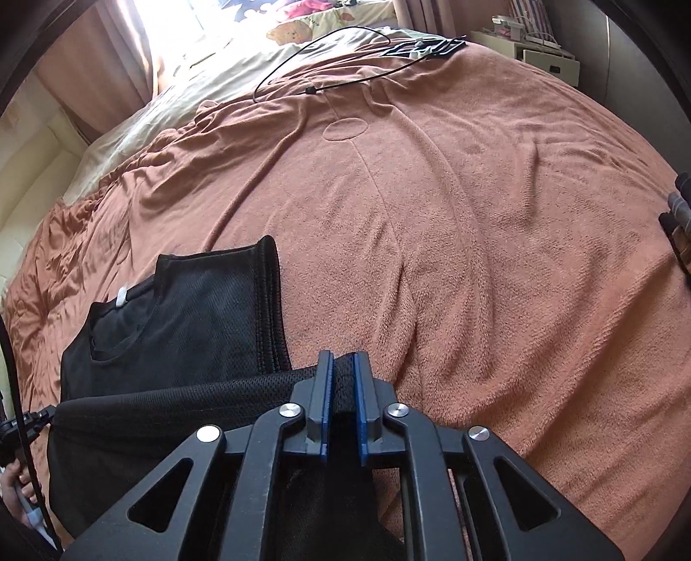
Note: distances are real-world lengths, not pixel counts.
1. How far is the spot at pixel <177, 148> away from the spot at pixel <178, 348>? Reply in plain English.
From the spot at pixel <177, 148> to the spot at pixel <178, 348> it is 40.9 cm.
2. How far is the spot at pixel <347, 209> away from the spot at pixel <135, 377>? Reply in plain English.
From the spot at pixel <347, 209> to the spot at pixel <135, 377> it is 23.8 cm.
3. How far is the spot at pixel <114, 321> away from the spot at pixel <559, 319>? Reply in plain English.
From the spot at pixel <114, 321> to the spot at pixel <559, 319> it is 40.5 cm.
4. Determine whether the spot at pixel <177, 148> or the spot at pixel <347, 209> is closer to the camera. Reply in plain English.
Of the spot at pixel <177, 148> and the spot at pixel <347, 209>, the shallower in depth is the spot at pixel <347, 209>.
